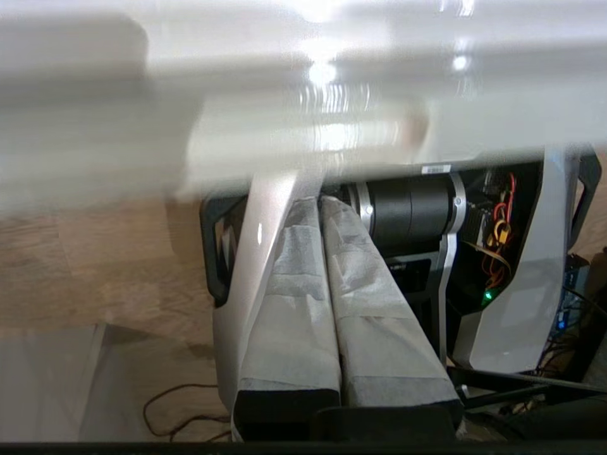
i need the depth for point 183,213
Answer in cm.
71.5 centimeters.
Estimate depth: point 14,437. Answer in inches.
21.7 inches.
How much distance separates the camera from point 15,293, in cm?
69.6 centimeters.
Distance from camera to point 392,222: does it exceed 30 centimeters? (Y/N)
Y.
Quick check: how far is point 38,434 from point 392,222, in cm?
58.9 centimeters.
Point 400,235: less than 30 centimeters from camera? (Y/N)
N.
